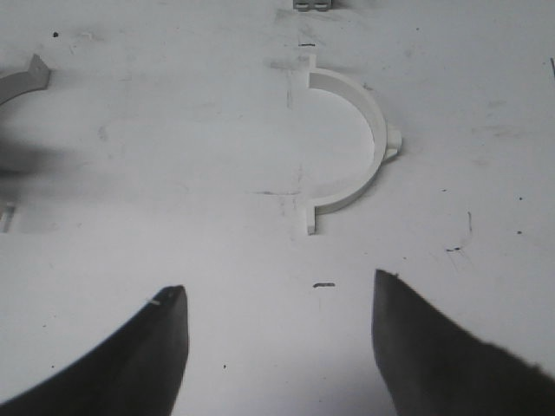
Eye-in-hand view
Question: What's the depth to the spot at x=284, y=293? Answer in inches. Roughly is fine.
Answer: Looks like 12 in.

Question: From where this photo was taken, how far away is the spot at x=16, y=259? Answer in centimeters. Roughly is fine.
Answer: It's roughly 32 cm from the lens.

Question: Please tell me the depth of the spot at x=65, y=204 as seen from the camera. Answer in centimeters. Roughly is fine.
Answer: 34 cm.

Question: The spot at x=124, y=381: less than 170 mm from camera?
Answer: Yes

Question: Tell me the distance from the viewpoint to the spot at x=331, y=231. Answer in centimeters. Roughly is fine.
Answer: Around 32 cm.

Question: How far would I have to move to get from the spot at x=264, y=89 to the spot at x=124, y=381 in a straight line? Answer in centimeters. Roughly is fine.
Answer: Around 32 cm, point to point.

